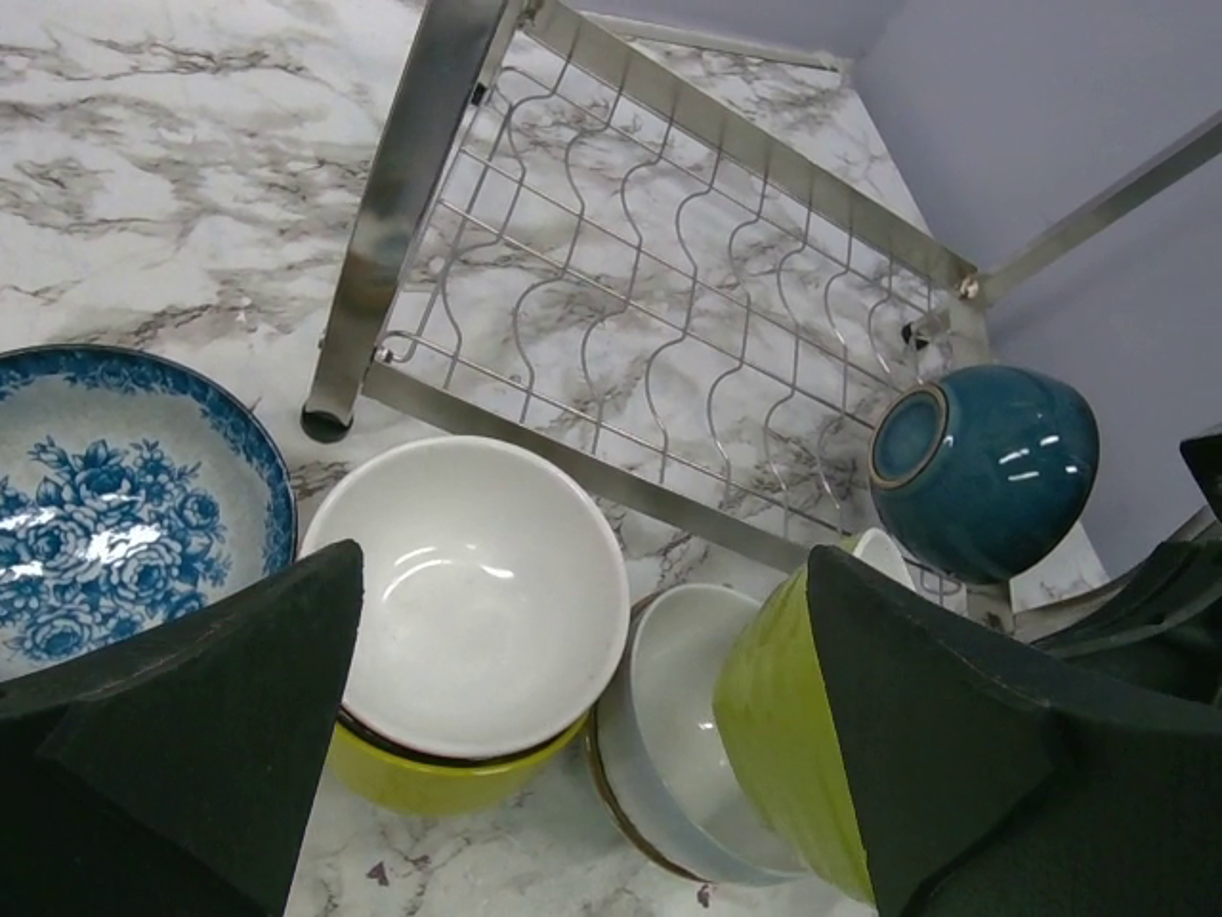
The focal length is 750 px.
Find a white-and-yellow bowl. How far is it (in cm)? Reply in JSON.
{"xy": [468, 593], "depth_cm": 30.6}
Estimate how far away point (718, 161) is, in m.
0.559
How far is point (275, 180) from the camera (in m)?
0.394
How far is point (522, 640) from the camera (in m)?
0.301
